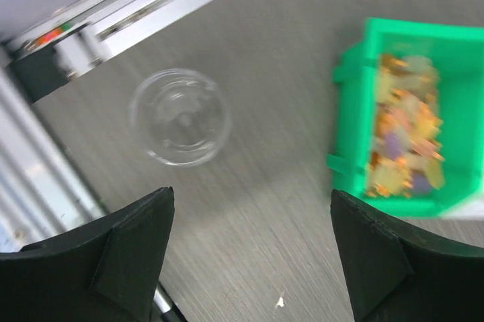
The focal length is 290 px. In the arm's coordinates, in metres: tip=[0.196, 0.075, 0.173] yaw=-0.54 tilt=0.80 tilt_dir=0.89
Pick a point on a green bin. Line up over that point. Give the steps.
Green bin: pixel (460, 48)
Going straight down, the gripper lands at: (231, 167)
Offset right in the picture ≈ 0.201 m
Offset up in the picture ≈ 0.110 m
Picture right, in the arm's axes = (cos(yaw), sin(yaw)) = (cos(-0.54), sin(-0.54)) = (0.858, -0.514)
Picture up, in the arm's axes = (-sin(yaw), cos(yaw)) = (0.514, 0.858)
Move = offset right × picture right + offset up × picture up = 0.201 × (0.858, -0.514) + 0.110 × (0.514, 0.858) = (0.229, -0.009) m
Goal = tip + move = (0.196, 0.075) + (0.229, -0.009) = (0.425, 0.066) m
Length of the move = √(0.229² + (-0.009)²) = 0.229 m
Lined up already (within 0.02 m)? 0.229 ≥ 0.02, so no
